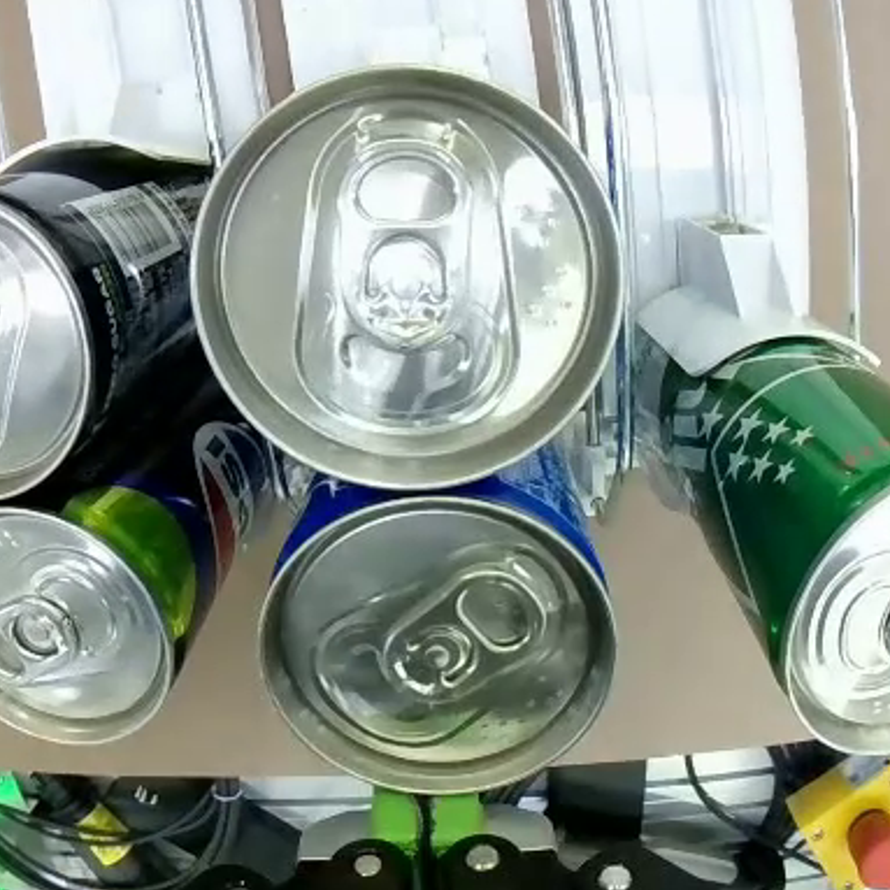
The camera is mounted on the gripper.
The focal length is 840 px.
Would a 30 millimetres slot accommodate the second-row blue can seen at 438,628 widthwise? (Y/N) N
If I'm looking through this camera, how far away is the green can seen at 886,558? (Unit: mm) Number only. 104
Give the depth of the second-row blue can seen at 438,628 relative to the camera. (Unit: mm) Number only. 118
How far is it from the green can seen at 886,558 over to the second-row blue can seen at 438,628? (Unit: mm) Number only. 67
